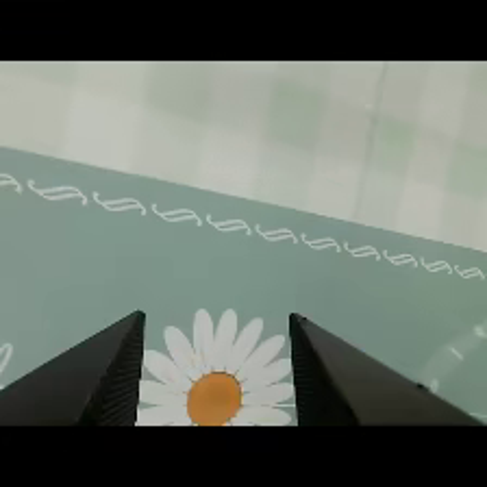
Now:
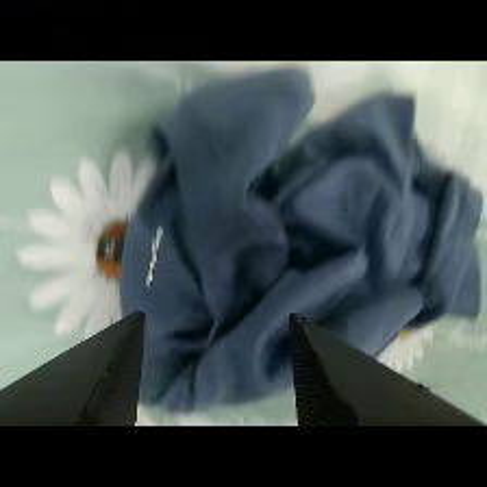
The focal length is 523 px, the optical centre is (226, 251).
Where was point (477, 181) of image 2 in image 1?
out of view
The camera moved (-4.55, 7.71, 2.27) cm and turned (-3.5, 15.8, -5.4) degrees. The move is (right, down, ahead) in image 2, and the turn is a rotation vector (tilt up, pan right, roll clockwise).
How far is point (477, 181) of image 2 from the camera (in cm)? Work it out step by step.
In image 1: out of view, so can't triangulate
Depth by eye ≈ 53.0 cm
